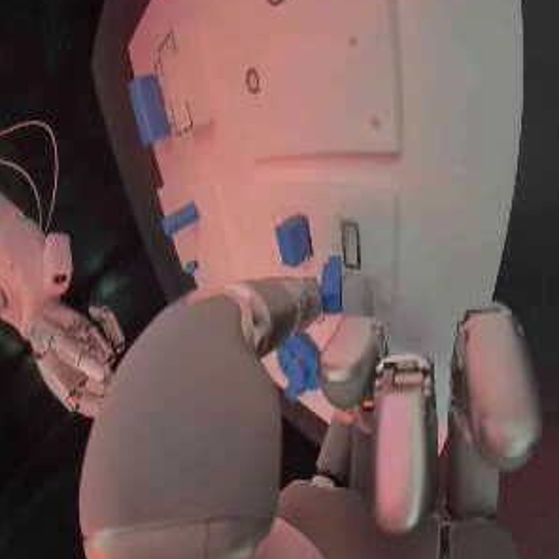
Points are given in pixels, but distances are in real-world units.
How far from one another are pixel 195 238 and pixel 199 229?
0.024 meters

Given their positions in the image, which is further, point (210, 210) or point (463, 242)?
point (210, 210)

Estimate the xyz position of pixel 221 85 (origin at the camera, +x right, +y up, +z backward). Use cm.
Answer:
(-4.3, 11.5, -17.3)

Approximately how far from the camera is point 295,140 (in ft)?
0.471

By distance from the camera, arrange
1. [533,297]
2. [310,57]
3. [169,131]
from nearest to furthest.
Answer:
[533,297] → [310,57] → [169,131]

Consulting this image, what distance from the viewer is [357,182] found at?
0.131 meters

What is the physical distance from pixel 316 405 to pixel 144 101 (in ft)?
1.098

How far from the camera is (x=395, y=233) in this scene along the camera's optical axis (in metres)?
0.125

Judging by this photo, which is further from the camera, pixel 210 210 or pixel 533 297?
pixel 210 210

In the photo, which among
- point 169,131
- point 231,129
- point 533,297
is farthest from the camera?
point 169,131

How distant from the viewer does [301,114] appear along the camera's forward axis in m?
0.134

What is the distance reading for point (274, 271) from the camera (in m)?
0.221

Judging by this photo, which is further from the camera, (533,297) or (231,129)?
(231,129)

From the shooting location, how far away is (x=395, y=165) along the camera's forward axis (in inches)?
4.44

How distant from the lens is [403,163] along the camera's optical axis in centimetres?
11.0

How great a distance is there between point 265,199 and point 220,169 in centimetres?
6.0

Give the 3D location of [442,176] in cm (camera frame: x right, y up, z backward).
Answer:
(7.0, 3.9, -9.8)

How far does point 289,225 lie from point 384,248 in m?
0.057

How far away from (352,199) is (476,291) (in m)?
0.075

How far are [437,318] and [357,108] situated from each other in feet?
0.314

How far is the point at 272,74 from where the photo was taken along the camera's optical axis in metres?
0.135

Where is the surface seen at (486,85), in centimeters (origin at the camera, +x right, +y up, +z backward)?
(7.5, 6.4, -7.0)

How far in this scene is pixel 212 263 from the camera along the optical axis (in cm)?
31.1
